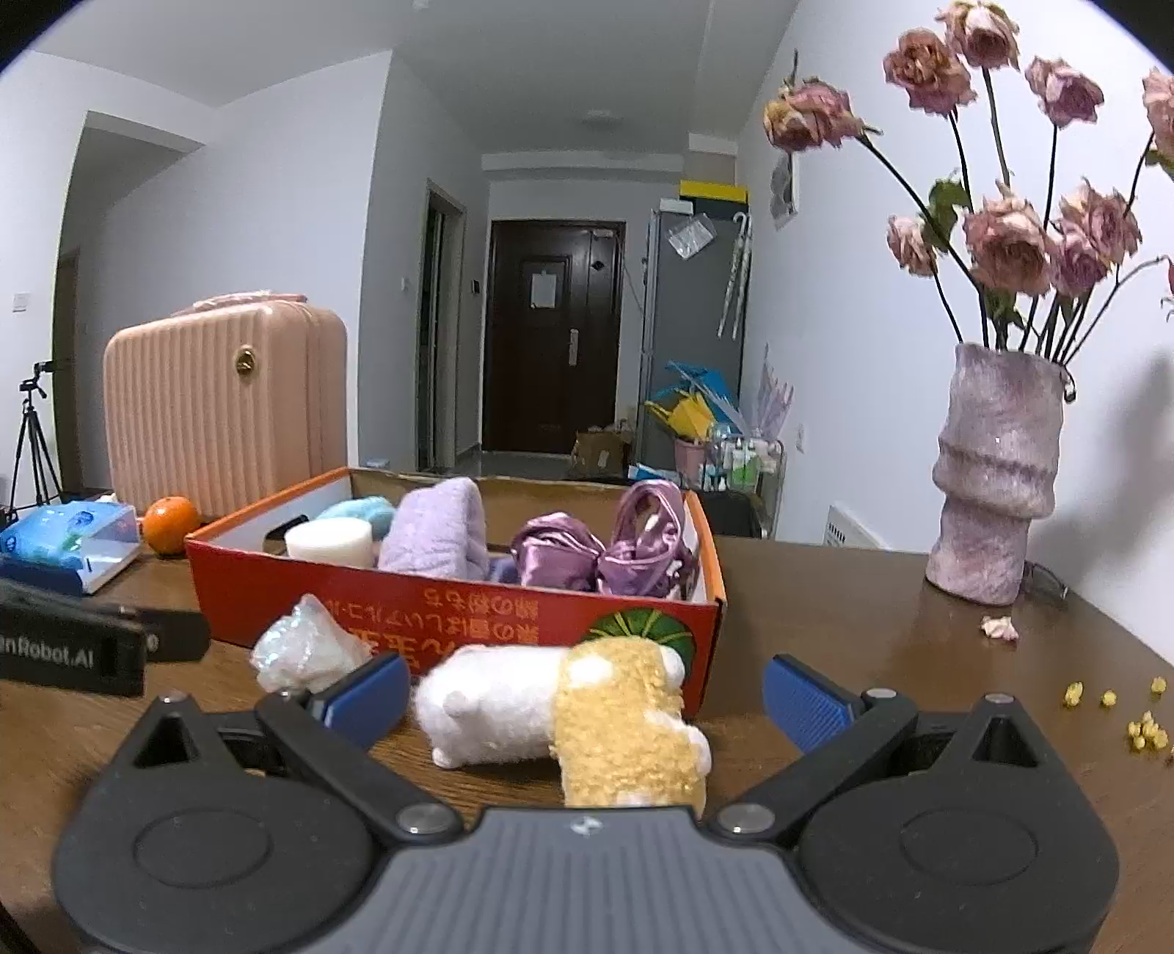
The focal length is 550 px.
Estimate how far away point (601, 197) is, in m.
4.105
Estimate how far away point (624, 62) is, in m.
2.253
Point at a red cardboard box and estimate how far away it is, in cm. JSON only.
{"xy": [422, 617], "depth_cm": 27.2}
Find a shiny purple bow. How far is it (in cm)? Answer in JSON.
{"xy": [556, 551], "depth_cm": 33.8}
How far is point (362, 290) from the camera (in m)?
2.461
